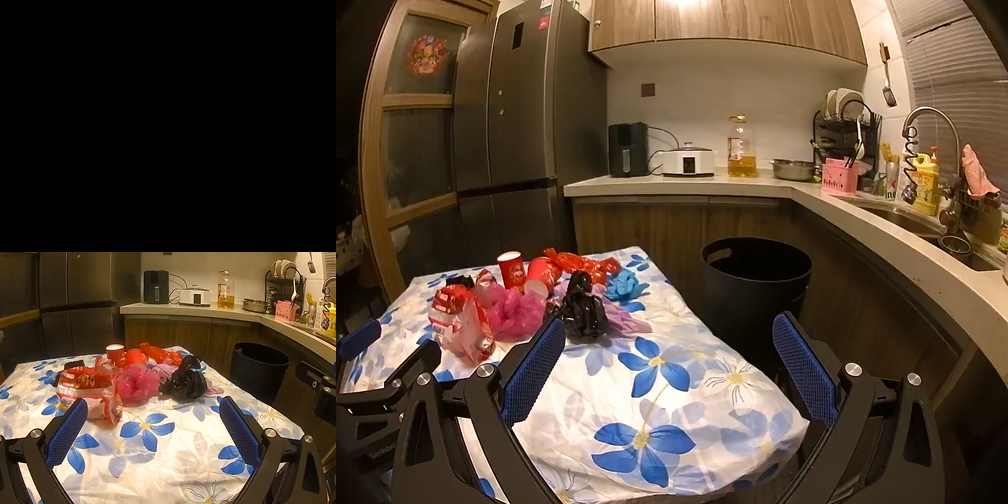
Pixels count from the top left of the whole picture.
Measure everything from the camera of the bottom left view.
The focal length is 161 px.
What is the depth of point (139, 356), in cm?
46.5
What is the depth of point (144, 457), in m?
0.22
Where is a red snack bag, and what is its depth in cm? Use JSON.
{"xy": [87, 386], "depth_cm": 28.5}
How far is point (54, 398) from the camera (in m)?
0.33
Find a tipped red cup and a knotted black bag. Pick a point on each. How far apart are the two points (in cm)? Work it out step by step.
Tipped red cup: at (137, 358), depth ≈ 45.8 cm
Knotted black bag: at (186, 380), depth ≈ 34.4 cm
Difference in the image plane ≈ 12.7 cm
Depth difference = 45.8 - 34.4 = 11.4 cm
Total distance = sqrt(difference in the image plane^2 + depth difference^2) = sqrt(12.7^2 + 11.4^2) = 17.1 cm
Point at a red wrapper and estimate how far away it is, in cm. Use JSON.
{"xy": [163, 351], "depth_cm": 50.6}
